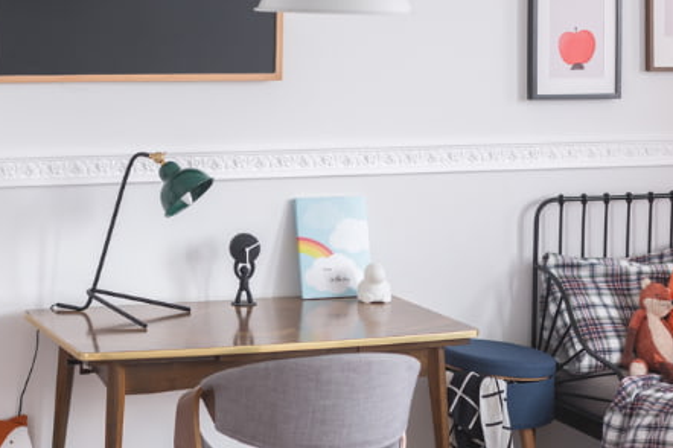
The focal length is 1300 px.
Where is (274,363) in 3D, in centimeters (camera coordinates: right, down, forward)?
(-13, 29, 275)

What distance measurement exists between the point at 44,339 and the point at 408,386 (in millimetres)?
1352

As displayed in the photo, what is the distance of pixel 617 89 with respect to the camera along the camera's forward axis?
432 centimetres

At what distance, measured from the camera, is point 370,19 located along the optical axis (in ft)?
13.3

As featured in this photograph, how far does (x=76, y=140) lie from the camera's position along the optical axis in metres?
3.77

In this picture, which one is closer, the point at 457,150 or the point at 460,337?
the point at 460,337

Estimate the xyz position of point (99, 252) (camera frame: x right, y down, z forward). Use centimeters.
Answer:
(-70, 8, 382)

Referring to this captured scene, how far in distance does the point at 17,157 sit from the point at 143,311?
0.57 m

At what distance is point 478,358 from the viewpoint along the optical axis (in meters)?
3.92

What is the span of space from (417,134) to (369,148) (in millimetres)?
174

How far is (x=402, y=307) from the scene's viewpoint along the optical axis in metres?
3.85

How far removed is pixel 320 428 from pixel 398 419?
0.69 feet

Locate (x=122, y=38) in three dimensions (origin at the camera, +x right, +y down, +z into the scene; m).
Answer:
(-0.62, -0.54, 3.76)

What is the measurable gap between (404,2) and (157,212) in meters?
1.16

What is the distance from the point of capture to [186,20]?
383 cm

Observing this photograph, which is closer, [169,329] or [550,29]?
[169,329]

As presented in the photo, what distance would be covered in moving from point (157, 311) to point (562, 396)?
1.29 metres

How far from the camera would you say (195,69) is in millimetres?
3846

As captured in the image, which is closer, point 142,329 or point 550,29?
point 142,329

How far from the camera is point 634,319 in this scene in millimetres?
4037

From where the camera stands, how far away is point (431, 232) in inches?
165
